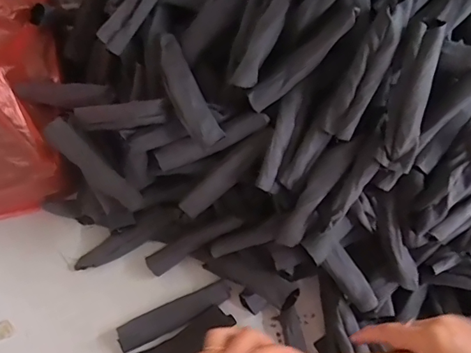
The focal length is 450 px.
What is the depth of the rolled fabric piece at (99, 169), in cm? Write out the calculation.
Edges: (48, 123), (137, 209)
Actual size ≈ 15.5 cm
Apparent size = √((137 − 48)² + (209 − 123)²) = 124 px
Distance from the camera = focal length × actual size / apparent size = 450 × 15.5 / 124 = 56.2 cm
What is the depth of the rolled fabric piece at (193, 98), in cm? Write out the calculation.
Edges: (160, 38), (213, 143)
Actual size ≈ 13.7 cm
Apparent size = √((213 − 160)² + (143 − 38)²) = 118 px
Distance from the camera = focal length × actual size / apparent size = 450 × 13.7 / 118 = 52.2 cm
